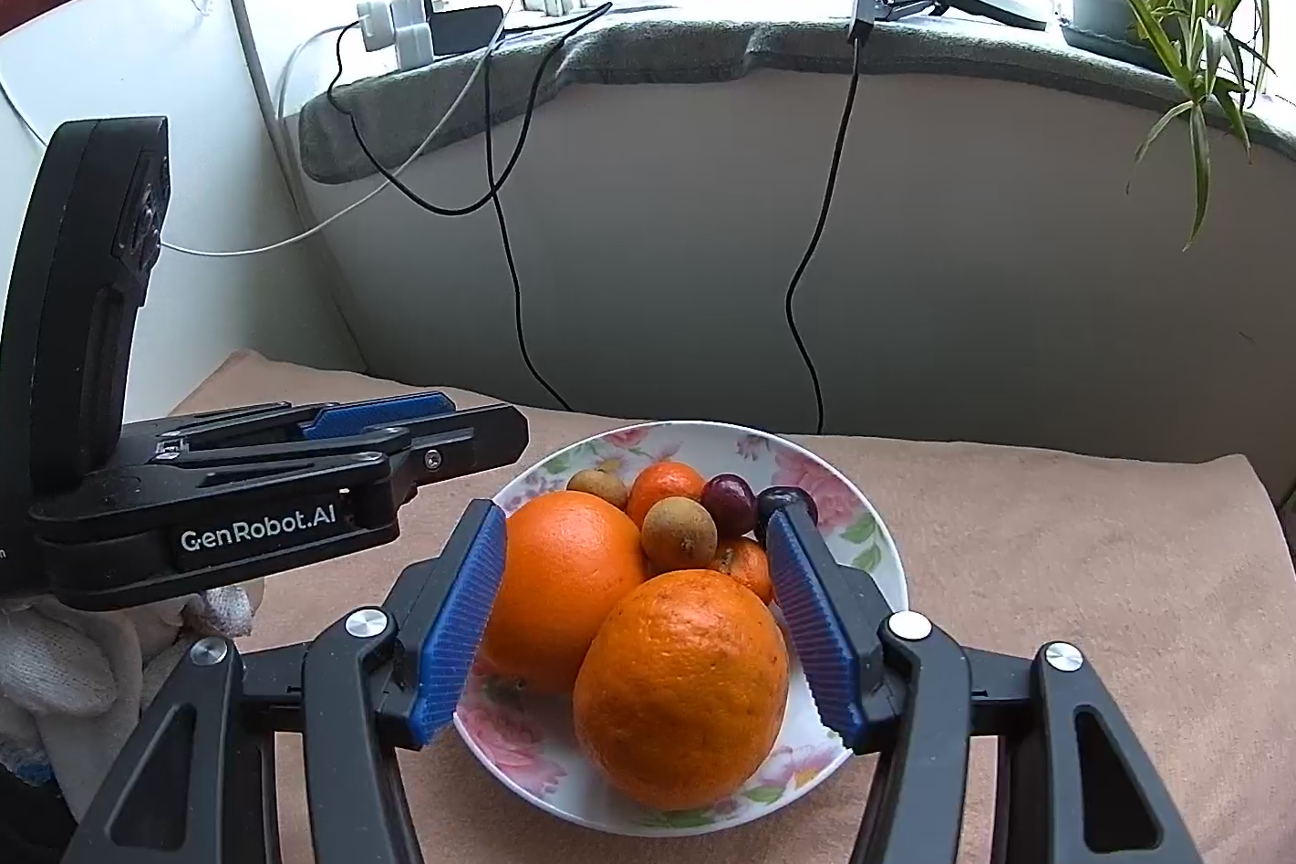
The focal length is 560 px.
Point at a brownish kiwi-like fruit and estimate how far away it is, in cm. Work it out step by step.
Location: (676, 535)
Opposite edges: (641, 534), (717, 534)
Apparent size = 717 - 641 = 76 px
True size ≈ 2.6 cm
Distance = focal length × true size / apparent size = 560 × 2.6 / 76 = 19.2 cm
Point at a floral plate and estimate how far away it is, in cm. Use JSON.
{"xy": [519, 732], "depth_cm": 16.4}
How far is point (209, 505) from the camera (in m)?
0.078
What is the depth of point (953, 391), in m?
0.391
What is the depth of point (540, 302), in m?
0.459
